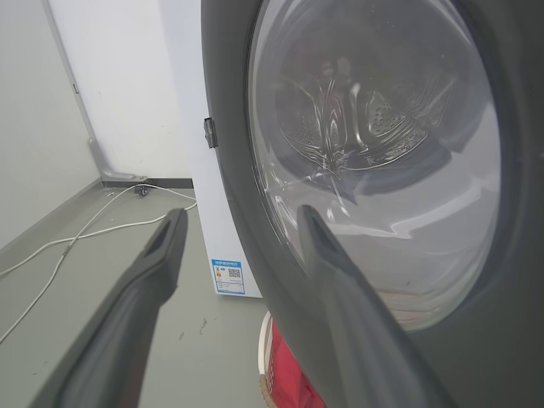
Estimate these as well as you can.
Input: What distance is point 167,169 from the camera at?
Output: Roughly 47.4in.
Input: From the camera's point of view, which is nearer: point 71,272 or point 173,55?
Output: Point 173,55.
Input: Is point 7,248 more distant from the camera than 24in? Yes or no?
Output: Yes.
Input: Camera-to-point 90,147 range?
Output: Roughly 44.8in.
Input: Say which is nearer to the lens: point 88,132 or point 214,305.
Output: Point 214,305.
